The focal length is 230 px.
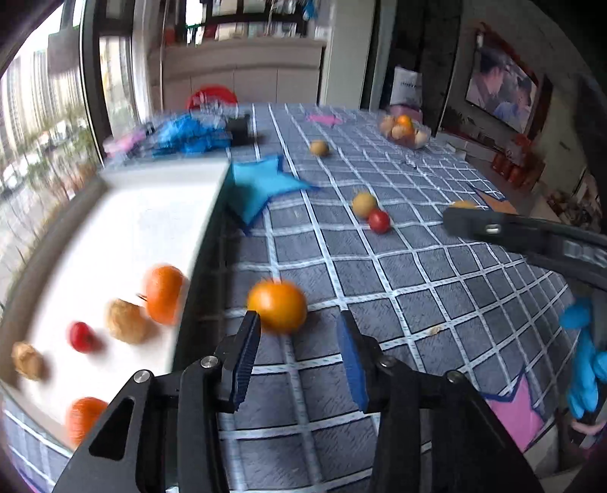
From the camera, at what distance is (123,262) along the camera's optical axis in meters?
0.164

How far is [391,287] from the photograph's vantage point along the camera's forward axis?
0.572 ft

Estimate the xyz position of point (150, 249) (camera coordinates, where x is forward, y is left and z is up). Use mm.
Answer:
(177, 131, 8)

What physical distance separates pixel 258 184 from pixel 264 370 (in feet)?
0.657

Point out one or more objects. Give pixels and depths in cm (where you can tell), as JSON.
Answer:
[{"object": "walnut-like nut", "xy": [127, 321], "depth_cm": 11.2}, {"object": "small red fruit", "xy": [82, 336]}, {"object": "lone brown fruit", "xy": [320, 148], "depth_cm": 30.6}]

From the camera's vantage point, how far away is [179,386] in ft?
0.214

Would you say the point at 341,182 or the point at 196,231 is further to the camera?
the point at 341,182

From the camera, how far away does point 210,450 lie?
3.9 cm

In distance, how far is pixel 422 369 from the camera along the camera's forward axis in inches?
5.10

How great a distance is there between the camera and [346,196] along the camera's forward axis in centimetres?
25.3

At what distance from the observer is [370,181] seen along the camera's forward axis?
11.15 inches

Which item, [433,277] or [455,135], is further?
[455,135]

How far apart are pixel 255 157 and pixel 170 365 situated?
0.952 ft

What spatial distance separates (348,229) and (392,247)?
44 millimetres

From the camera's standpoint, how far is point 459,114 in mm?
1755

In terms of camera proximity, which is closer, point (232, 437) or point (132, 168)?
point (232, 437)

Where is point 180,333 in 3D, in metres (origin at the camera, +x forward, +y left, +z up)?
(0.108, 0.062, -0.039)

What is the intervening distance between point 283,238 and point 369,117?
0.551 m
